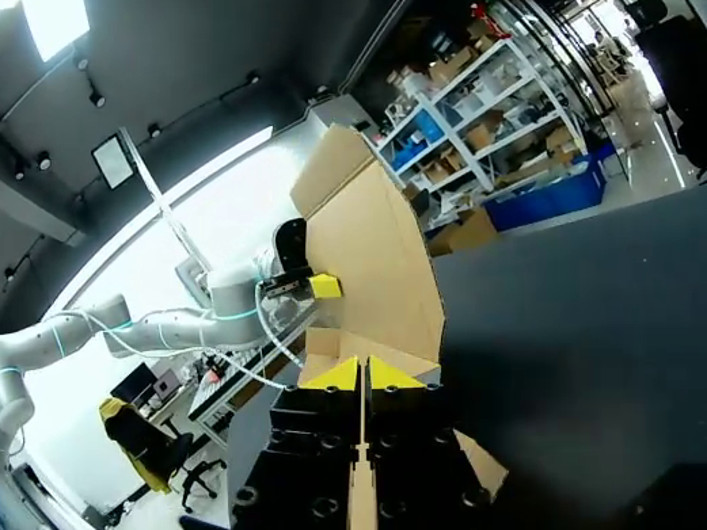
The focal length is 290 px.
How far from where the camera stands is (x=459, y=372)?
306 millimetres

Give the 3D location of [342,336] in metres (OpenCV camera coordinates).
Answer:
(-0.013, 0.087, 0.338)

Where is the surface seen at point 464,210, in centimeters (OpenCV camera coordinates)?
(92.5, -45.2, 222.9)

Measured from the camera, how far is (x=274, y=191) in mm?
3468

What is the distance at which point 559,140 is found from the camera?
70.74 inches

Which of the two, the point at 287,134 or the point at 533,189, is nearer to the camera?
the point at 533,189

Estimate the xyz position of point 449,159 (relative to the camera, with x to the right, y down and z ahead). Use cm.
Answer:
(105.0, -116.1, 286.1)

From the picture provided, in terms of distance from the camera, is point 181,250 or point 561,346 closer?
point 561,346

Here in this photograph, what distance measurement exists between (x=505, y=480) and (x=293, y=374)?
23.56 inches

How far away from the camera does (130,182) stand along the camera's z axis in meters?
2.632

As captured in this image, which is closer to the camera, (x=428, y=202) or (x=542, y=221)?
(x=542, y=221)

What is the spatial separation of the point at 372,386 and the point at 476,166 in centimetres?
297.9

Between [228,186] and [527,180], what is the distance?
10.845ft

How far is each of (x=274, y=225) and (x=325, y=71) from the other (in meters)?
2.235

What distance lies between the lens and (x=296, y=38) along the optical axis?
108.69 inches

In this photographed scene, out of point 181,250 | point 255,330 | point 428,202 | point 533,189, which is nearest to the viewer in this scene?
point 255,330

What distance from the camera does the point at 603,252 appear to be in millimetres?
257

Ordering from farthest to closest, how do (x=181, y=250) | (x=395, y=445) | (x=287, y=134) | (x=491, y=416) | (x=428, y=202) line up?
(x=287, y=134)
(x=181, y=250)
(x=428, y=202)
(x=491, y=416)
(x=395, y=445)

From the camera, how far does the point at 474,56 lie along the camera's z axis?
174.5 centimetres

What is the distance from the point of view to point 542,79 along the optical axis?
1482 millimetres

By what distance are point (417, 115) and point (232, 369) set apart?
2.911 metres

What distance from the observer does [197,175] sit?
109.24 inches

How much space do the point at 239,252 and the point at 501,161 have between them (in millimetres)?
3150
